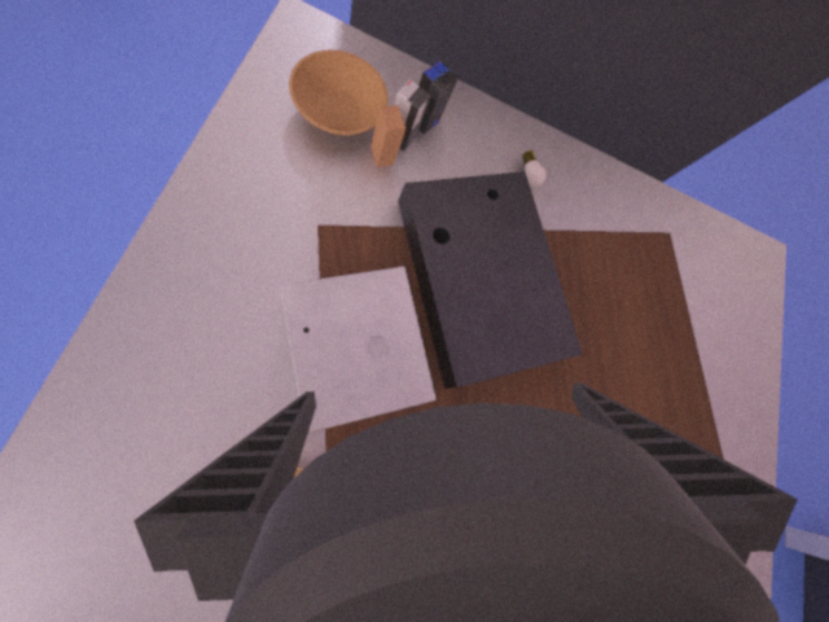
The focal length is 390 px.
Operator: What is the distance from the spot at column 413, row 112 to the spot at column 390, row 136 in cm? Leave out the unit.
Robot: 3
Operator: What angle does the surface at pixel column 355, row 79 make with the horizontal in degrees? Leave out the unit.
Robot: 42
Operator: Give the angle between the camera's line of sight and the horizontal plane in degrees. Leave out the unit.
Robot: 71
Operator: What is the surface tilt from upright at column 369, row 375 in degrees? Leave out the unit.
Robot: 90
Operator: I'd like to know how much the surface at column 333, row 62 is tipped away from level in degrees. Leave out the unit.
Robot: 49
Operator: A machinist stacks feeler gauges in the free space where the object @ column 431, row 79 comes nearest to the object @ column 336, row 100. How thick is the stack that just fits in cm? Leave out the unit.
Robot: 3
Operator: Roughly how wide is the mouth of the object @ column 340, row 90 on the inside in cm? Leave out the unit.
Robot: 9
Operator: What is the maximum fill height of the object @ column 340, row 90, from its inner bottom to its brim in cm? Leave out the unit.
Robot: 2
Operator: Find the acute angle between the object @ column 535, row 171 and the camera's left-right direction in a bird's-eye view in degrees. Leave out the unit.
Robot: 76
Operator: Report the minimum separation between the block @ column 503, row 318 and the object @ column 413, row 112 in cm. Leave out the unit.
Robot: 6
